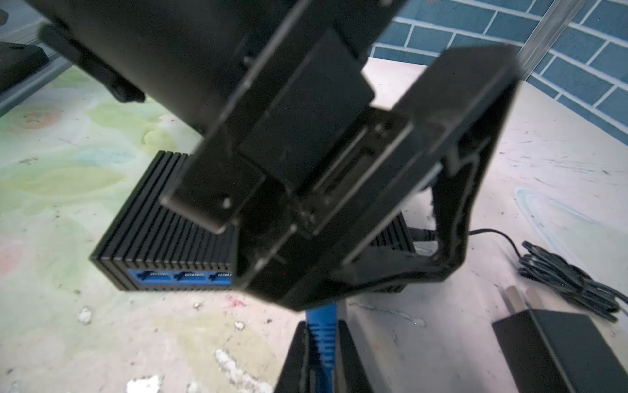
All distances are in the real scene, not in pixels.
The straight-line distance between point (578,142) and point (89,149) is 0.55 m.
Relative to the camera, point (146,354) sits at a depth of 0.09 m.
Point (183,243) has a depth from the camera of 0.10 m.
Between point (578,142) and point (533,368), the one that lies farther from the camera is point (578,142).
Point (89,149) lies at roughly 0.16 m from the camera.
Relative to the camera, point (140,208) sits at a depth of 0.10 m.
Point (536,364) has a depth from the camera of 0.10 m.
